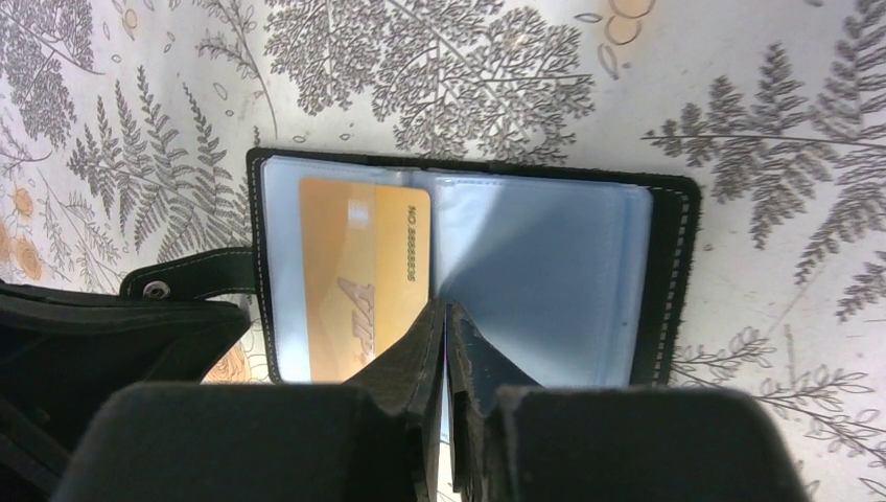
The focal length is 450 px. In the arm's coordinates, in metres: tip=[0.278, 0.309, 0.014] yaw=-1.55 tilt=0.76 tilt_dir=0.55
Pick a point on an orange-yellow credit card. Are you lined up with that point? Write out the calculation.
Orange-yellow credit card: pixel (364, 219)
Going straight down, the gripper lands at: (455, 303)
Offset right in the image ≈ -0.030 m
Offset up in the image ≈ 0.030 m
Image right, in the arm's axes = (cos(yaw), sin(yaw)) = (cos(-1.55), sin(-1.55)) = (0.021, -1.000)
Image up, in the arm's axes = (-sin(yaw), cos(yaw)) = (1.000, 0.021)
Move = offset right · image right + offset up · image up = -0.030 · (0.021, -1.000) + 0.030 · (1.000, 0.021) = (0.029, 0.031) m
Goal = tip + move = (0.278, 0.309) + (0.029, 0.031) = (0.307, 0.340) m
Distance to move = √(0.029² + 0.031²) = 0.042 m
Lined up (within 0.02 m)? 0.042 ≥ 0.02, so no
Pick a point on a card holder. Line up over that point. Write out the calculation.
Card holder: pixel (669, 192)
Going straight down, the gripper lands at: (455, 303)
Offset right in the image ≈ 0.063 m
Offset up in the image ≈ 0.041 m
Image right, in the arm's axes = (cos(yaw), sin(yaw)) = (cos(-1.55), sin(-1.55)) = (0.021, -1.000)
Image up, in the arm's axes = (-sin(yaw), cos(yaw)) = (1.000, 0.021)
Move = offset right · image right + offset up · image up = 0.063 · (0.021, -1.000) + 0.041 · (1.000, 0.021) = (0.042, -0.062) m
Goal = tip + move = (0.278, 0.309) + (0.042, -0.062) = (0.320, 0.247) m
Distance to move = √(0.042² + (-0.062)²) = 0.075 m
Lined up before moving (within 0.02 m)? 0.075 ≥ 0.02, so no
